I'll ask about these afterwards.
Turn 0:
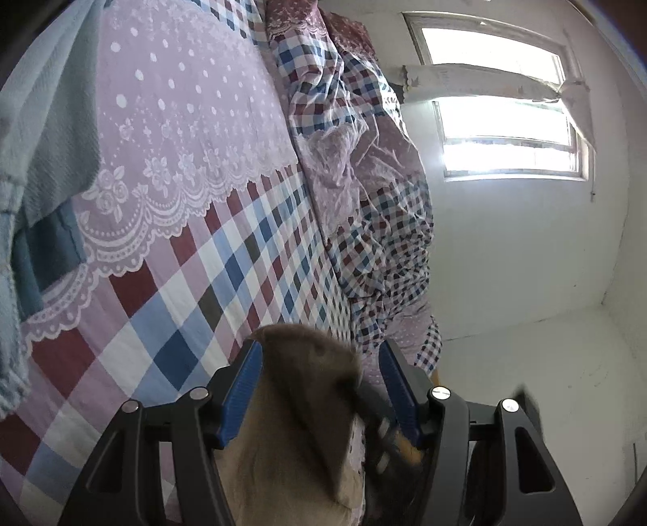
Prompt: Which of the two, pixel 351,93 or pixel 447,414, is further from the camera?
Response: pixel 351,93

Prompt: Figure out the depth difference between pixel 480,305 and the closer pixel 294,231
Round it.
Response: approximately 108 cm

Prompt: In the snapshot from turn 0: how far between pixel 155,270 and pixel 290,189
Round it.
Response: approximately 31 cm

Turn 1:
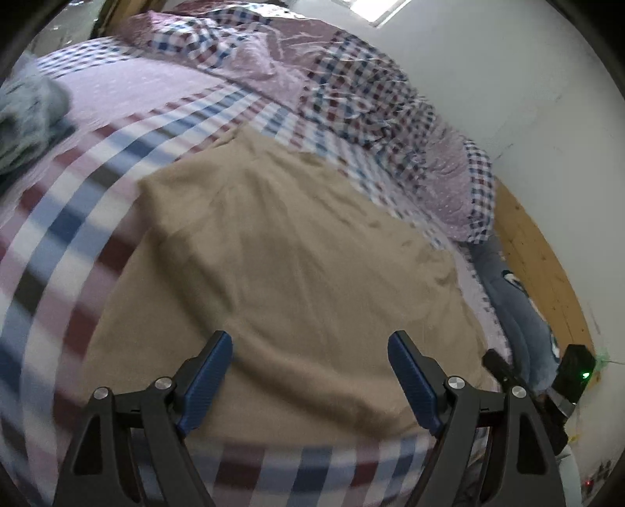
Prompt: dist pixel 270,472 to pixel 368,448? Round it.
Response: approximately 8 cm

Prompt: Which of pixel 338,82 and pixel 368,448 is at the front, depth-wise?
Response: pixel 368,448

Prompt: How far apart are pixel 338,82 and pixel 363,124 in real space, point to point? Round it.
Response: approximately 16 cm

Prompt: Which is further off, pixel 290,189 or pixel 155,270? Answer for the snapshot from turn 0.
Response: pixel 290,189

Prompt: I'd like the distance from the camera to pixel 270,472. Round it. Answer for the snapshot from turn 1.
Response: approximately 10 cm

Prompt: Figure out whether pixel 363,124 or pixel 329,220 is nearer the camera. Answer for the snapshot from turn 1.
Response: pixel 329,220

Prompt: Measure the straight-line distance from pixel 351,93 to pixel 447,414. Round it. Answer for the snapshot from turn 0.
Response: approximately 74 cm

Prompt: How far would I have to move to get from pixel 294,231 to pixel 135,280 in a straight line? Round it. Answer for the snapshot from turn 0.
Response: approximately 29 cm

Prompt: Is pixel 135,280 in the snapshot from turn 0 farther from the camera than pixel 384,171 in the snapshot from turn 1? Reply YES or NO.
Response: NO

